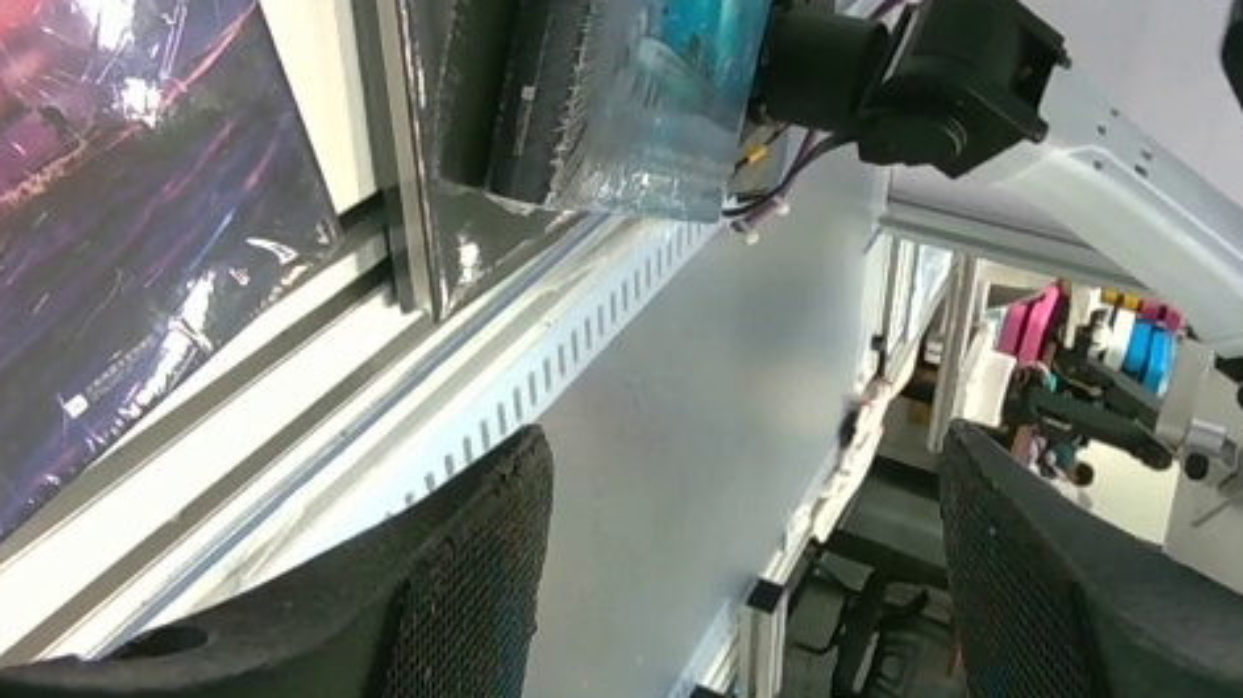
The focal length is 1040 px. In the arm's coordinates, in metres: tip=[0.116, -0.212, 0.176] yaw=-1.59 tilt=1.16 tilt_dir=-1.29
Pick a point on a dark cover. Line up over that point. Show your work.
Dark cover: pixel (111, 193)
Spot straight below the gripper: (38, 210)
Offset right in the image ≈ 0.015 m
Offset up in the image ≈ -0.004 m
Image right, in the arm's axes = (cos(yaw), sin(yaw)) = (cos(-1.59), sin(-1.59)) = (-0.019, -1.000)
Image up, in the arm's axes = (-sin(yaw), cos(yaw)) = (1.000, -0.019)
Move = offset right × image right + offset up × image up = 0.015 × (-0.019, -1.000) + (-0.004) × (1.000, -0.019) = (-0.004, -0.015) m
Goal = tip + move = (0.116, -0.212) + (-0.004, -0.015) = (0.112, -0.227) m
Distance to move = √((-0.004)² + (-0.015)²) = 0.016 m
Lined up before moving (within 0.02 m)? 0.016 < 0.02, so yes
